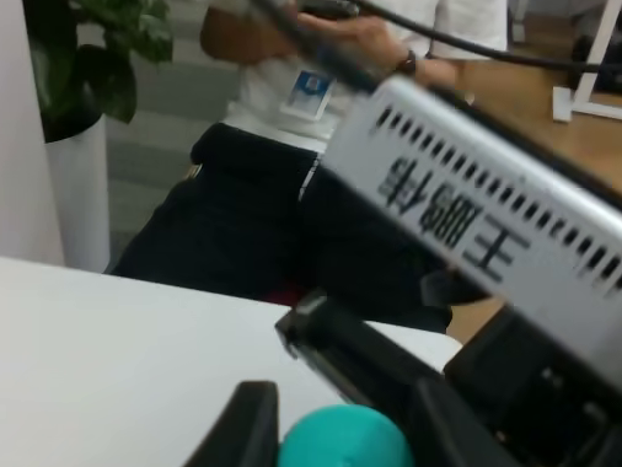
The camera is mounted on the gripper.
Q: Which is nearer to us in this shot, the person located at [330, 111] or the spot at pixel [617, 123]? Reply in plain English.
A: In this photo, of the person located at [330, 111] and the spot at pixel [617, 123], the one closer to the camera is the person located at [330, 111].
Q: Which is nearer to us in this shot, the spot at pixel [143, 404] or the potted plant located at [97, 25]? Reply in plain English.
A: In this photo, of the spot at pixel [143, 404] and the potted plant located at [97, 25], the one closer to the camera is the spot at pixel [143, 404].
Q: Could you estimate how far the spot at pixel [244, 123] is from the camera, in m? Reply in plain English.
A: Measured from the camera, the spot at pixel [244, 123] is 1.024 m away.
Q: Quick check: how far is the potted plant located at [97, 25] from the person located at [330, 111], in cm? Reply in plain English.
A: The actual distance between the potted plant located at [97, 25] and the person located at [330, 111] is close to 36.7 cm.
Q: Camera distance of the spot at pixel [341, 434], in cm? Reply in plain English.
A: Relative to the camera, the spot at pixel [341, 434] sits at a depth of 11.6 cm.
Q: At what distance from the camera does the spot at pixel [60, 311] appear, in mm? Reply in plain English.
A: From the lens, the spot at pixel [60, 311] is about 630 mm away.
